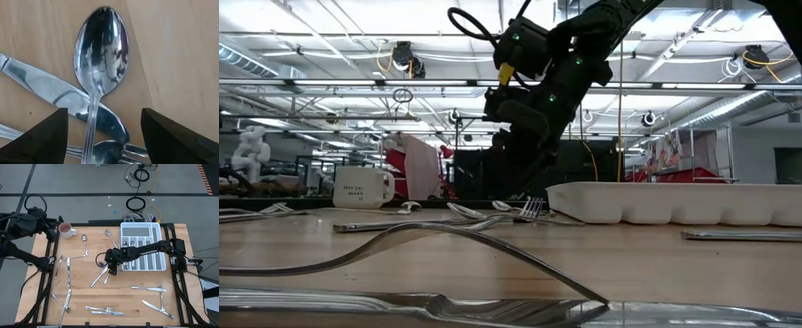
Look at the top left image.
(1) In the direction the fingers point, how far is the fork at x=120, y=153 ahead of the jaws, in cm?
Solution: 1.2 cm
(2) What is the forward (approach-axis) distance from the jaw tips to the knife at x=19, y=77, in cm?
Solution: 4.4 cm
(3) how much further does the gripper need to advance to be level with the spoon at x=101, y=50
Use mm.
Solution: 34 mm
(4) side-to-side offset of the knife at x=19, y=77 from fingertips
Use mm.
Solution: left by 61 mm
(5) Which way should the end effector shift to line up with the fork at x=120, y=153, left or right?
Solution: right
